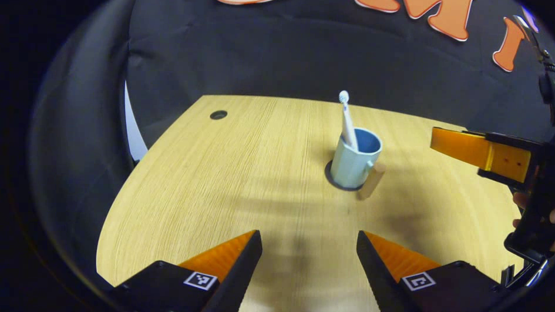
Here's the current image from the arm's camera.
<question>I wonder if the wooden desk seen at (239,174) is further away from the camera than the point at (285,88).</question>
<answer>no</answer>
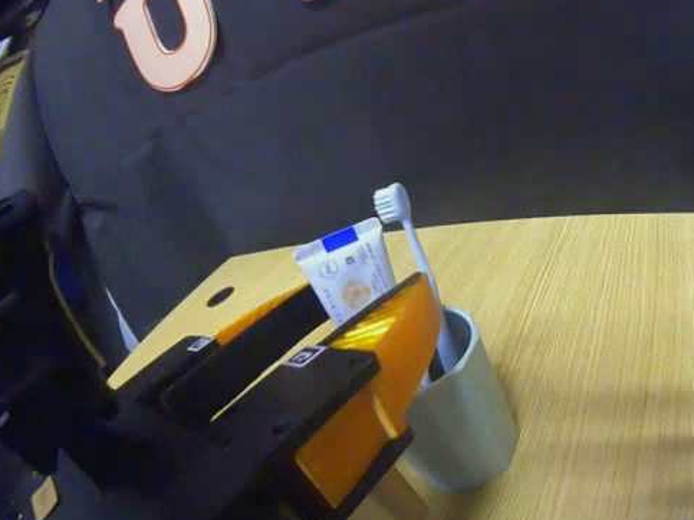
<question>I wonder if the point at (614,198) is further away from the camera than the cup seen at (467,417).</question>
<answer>yes</answer>
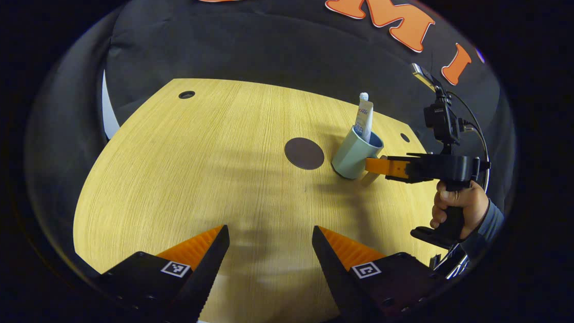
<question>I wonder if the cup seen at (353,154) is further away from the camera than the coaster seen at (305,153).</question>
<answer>no</answer>
